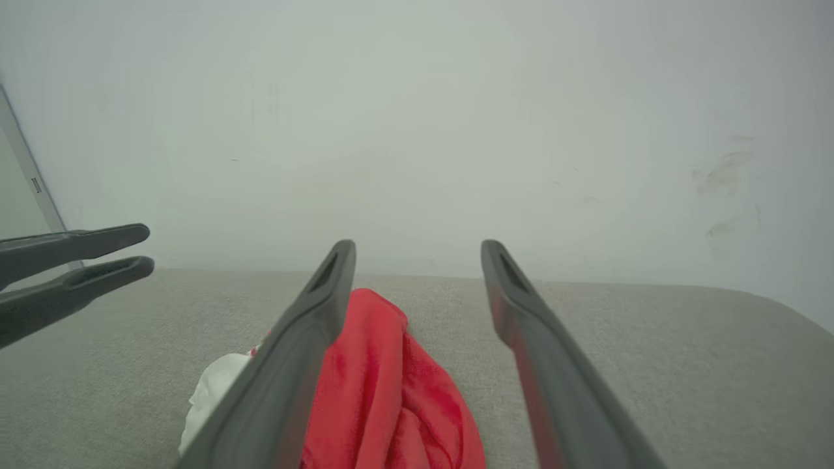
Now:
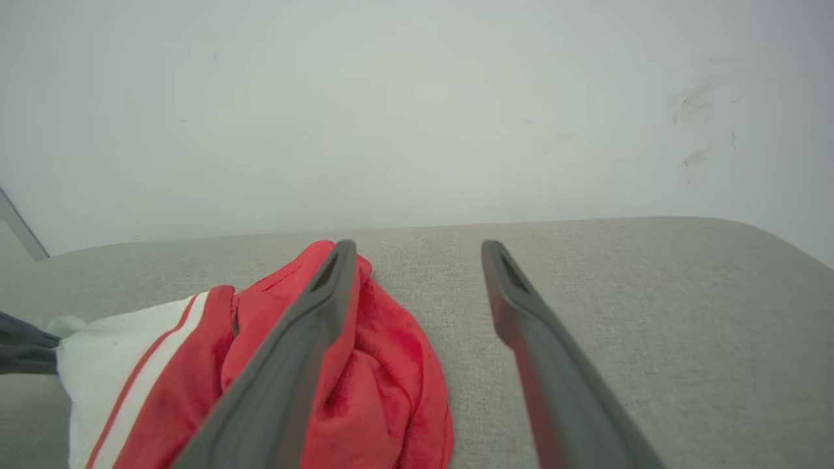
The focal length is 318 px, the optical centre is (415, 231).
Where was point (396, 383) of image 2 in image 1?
[438, 443]
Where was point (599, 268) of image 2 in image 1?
[626, 339]
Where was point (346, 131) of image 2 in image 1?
[383, 181]
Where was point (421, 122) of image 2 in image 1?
[454, 178]
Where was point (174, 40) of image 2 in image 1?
[237, 91]
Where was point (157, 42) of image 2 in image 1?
[221, 91]
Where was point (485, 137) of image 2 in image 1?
[514, 195]
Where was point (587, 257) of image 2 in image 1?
[614, 326]
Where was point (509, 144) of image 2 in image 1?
[537, 204]
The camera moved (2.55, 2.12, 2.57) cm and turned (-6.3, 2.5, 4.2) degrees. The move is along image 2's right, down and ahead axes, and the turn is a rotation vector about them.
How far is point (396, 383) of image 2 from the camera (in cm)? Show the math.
In image 1: (438, 443)
Lens distortion: small
Without the rotation = (438, 443) rotated by (6.3, -2.5, -4.2) degrees = (436, 394)
Disparity in x = 436 − 396 = 40 px
Pixels from centre = 436 − 415 = 21 px
Depth = (focal length × move right − pixels from centre × move ahead) / disparity = (318 × 2.55 − 21 × 2.57) / 40 = (810.9 − 53.97) / 40 = 756.93 / 40 = 18.9 cm
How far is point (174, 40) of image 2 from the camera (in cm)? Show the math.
In image 1: (237, 91)
Lens distortion: too large to triangulate
Depth by eye ≈ 50.5 cm
